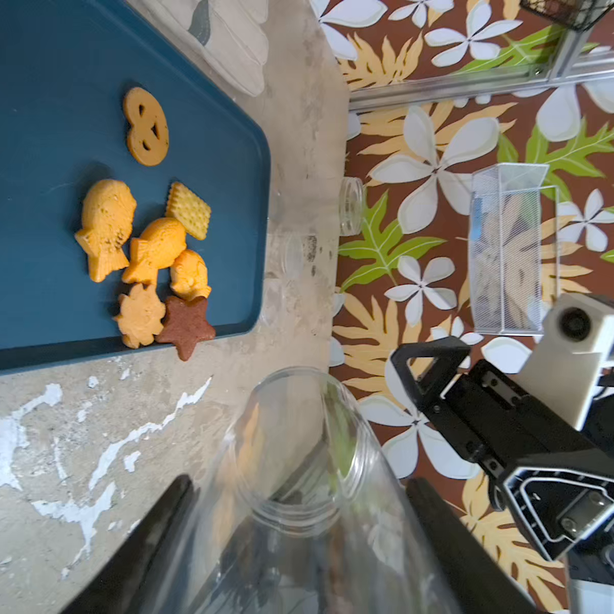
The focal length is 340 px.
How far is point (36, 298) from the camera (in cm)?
20.1
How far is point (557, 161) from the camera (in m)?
0.650
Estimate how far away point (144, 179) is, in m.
0.264
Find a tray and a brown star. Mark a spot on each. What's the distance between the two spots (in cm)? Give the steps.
Tray: pixel (17, 78), depth ≈ 18.3 cm
Brown star: pixel (188, 329), depth ≈ 28.8 cm
Offset in the image plane ≈ 14.5 cm
Depth offset = 28.8 − 18.3 = 10.5 cm
Distance = √(offset in the image plane² + depth offset²) = √(14.5² + 10.5²) = 17.9 cm
